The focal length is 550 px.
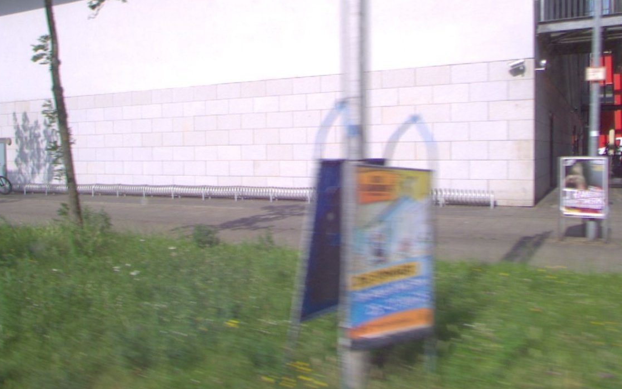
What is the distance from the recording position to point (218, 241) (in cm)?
790

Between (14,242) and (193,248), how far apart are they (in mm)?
2271

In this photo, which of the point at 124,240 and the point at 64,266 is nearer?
the point at 64,266

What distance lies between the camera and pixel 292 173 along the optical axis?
52.3 feet

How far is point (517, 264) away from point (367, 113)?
465 centimetres

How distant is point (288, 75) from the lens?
15819mm

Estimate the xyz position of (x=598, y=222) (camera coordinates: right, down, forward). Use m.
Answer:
(4.36, 0.41, 8.28)

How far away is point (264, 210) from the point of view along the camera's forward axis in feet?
43.1

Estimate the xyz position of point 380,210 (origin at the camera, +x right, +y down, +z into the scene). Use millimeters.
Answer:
(363, 80, 2848)

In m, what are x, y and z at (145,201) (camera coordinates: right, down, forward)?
(-4.76, 0.18, 15.76)

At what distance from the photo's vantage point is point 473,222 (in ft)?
34.8

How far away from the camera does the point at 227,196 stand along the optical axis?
56.2 feet

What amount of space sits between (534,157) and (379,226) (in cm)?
1119

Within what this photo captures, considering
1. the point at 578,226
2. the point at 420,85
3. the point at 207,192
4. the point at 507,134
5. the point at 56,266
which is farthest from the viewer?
the point at 207,192

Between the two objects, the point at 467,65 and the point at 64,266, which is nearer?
the point at 64,266

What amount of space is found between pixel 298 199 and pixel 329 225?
40.8 ft

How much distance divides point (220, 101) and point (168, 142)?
2.51 m

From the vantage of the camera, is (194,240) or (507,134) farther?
(507,134)

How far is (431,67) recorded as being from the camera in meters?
13.8

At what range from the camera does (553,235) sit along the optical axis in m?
8.93

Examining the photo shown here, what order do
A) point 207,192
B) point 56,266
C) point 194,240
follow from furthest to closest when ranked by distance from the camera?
point 207,192
point 194,240
point 56,266

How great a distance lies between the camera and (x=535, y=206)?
13.0m

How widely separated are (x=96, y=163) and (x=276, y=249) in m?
15.0
